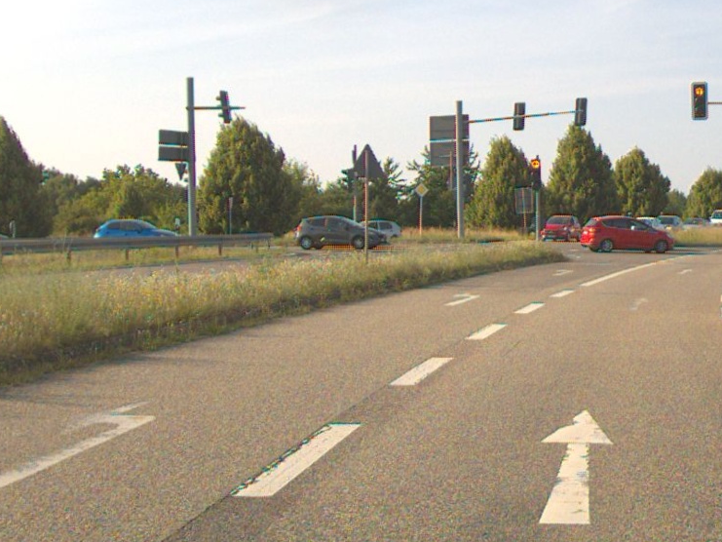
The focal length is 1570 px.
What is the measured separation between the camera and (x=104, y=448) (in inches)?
431

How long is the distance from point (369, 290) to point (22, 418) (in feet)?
64.4

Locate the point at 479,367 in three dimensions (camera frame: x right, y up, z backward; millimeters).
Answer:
(1269, -982, -16806)

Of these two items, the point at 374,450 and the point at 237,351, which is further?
the point at 237,351

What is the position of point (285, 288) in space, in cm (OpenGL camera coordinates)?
(-124, -27, -2666)

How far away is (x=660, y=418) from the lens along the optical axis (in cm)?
1235

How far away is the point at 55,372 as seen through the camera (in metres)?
16.1

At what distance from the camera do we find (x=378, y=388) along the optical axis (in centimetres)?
1473

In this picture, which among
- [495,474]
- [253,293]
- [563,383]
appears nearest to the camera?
[495,474]

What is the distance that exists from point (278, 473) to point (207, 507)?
121cm

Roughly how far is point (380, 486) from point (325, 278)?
68.7 ft

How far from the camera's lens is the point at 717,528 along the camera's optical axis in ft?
26.0

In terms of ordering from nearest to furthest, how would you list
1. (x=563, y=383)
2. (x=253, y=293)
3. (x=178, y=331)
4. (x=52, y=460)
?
(x=52, y=460) → (x=563, y=383) → (x=178, y=331) → (x=253, y=293)

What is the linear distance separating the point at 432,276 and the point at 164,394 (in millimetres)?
25045

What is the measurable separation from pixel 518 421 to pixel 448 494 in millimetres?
3330

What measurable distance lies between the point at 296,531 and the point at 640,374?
28.4ft

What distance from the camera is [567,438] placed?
447 inches

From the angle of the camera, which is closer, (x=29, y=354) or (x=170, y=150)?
(x=29, y=354)

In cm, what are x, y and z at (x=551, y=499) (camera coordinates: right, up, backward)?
(106, -122, -880)

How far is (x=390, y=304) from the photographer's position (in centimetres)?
2880

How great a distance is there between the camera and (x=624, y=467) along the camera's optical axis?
10.00 m

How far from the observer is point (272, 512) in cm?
861
